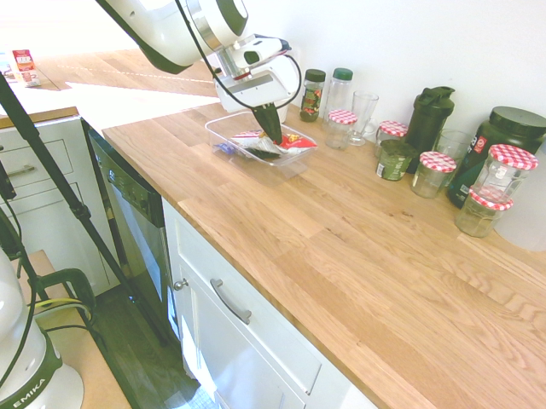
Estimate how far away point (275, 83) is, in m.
0.62
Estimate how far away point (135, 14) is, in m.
0.46
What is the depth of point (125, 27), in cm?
47.3
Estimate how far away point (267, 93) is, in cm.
65.1
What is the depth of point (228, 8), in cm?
50.2
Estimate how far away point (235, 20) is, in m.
0.52
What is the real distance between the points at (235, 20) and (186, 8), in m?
0.08
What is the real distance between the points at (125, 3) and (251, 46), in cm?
23.2
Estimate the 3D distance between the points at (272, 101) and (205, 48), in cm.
18.7
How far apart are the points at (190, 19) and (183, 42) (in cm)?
3.6
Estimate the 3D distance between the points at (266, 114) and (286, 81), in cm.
10.4
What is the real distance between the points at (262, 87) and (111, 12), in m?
0.29
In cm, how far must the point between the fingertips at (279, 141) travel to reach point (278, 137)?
1.8
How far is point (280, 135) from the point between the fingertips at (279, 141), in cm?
1.9
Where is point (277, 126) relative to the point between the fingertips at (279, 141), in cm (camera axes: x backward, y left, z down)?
2.6, 0.4, -2.8
